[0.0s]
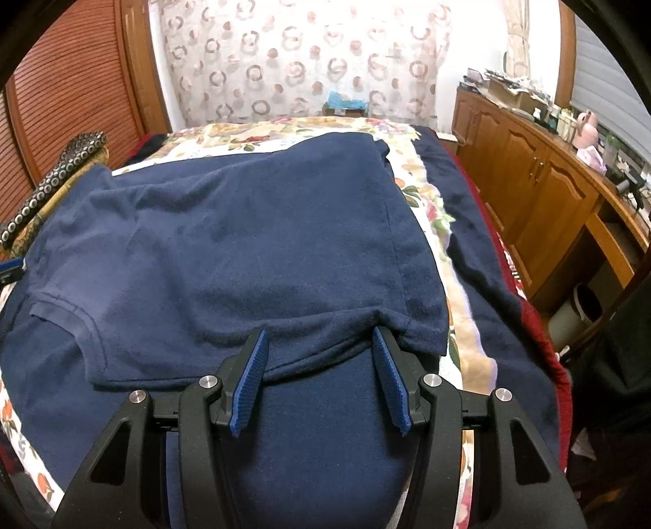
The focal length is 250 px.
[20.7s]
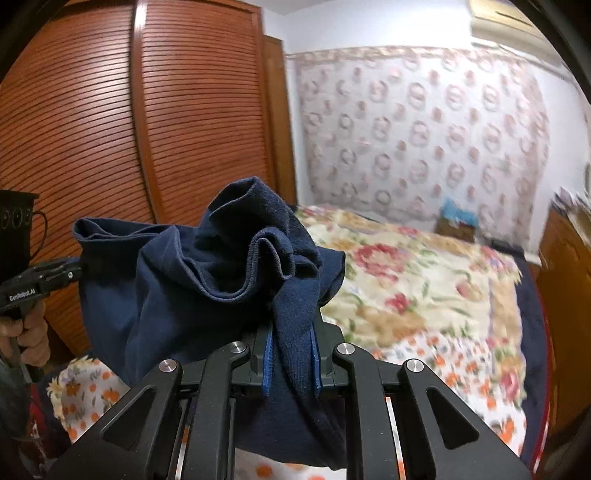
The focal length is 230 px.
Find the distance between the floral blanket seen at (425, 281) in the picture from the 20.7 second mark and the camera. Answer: Maybe 81.7cm.
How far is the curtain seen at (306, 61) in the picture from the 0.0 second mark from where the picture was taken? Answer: About 141.7cm.
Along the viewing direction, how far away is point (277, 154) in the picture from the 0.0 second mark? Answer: About 19.5cm.
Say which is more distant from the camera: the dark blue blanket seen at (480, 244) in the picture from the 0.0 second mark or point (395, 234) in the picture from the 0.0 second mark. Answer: Probably the dark blue blanket seen at (480, 244) in the picture from the 0.0 second mark.
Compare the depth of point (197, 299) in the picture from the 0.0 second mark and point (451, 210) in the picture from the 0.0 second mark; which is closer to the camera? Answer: Point (197, 299) in the picture from the 0.0 second mark, by the look of it.
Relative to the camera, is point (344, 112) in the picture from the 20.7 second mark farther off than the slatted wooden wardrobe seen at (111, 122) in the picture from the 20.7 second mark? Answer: Yes
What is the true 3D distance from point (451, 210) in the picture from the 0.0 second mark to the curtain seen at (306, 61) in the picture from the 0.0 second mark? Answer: I'd say 167.3cm.
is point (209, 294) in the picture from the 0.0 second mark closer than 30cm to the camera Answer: Yes
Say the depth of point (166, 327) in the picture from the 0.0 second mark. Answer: About 13.0cm from the camera.
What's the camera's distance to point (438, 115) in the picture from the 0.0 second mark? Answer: Around 159.4cm.
